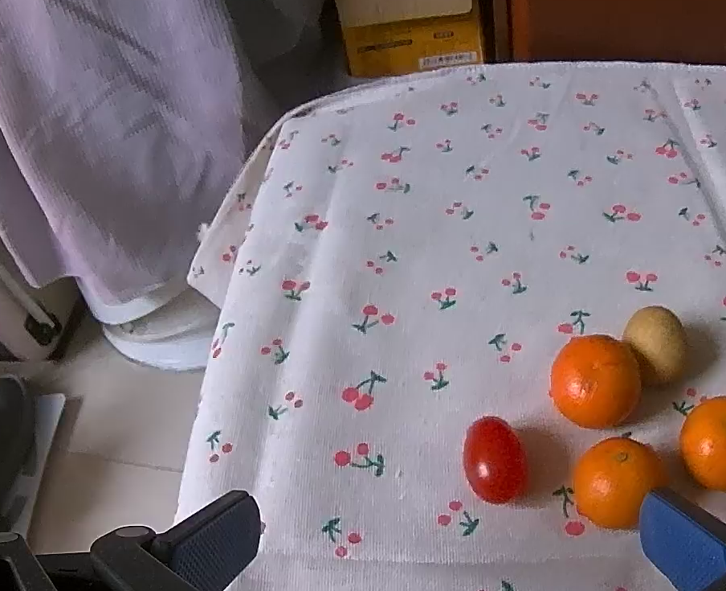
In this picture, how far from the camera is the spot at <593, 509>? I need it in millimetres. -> 165 millimetres
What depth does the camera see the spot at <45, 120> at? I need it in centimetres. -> 47.1 centimetres
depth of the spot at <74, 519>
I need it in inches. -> 23.3 inches
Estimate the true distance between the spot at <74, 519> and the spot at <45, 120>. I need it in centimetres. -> 42.2 centimetres
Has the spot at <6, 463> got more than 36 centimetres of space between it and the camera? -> Yes
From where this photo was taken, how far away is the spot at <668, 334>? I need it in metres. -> 0.195 metres
